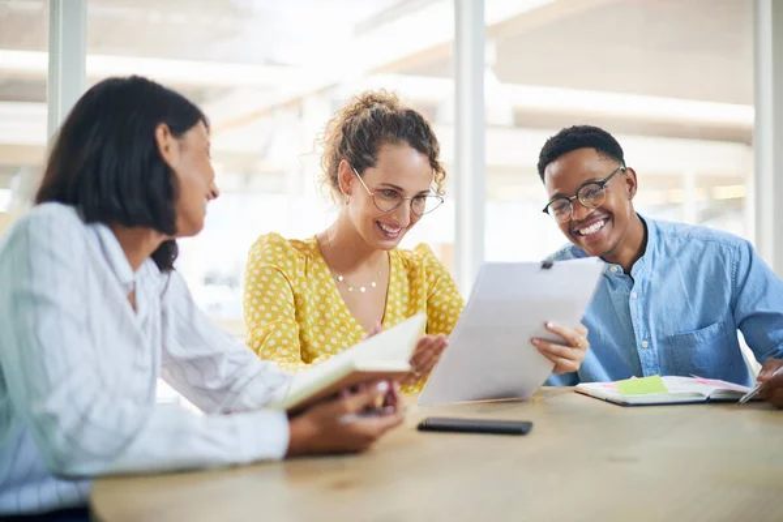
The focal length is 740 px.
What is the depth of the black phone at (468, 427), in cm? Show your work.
Edge pixels: (418, 423), (532, 428)
Physical span parallel to the image plane: about 18.7 cm
Apparent span = sqrt((532 - 418)^2 + (428 - 423)^2) = 114 px
Depth = focal length * physical span / apparent span = 740 * 18.7 / 114 = 121.4 cm
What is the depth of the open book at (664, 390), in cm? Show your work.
Edge pixels: (579, 392), (749, 388)
Physical span parallel to the image plane: about 35.0 cm
Apparent span = sqrt((749 - 579)^2 + (392 - 388)^2) = 170 px
Depth = focal length * physical span / apparent span = 740 * 35.0 / 170 = 152.4 cm
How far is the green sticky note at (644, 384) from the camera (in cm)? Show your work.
Edge pixels: (615, 386), (664, 383)
Physical span parallel to the image plane: about 10.1 cm
Apparent span = sqrt((664 - 615)^2 + (386 - 383)^2) = 49 px
Depth = focal length * physical span / apparent span = 740 * 10.1 / 49 = 152.5 cm
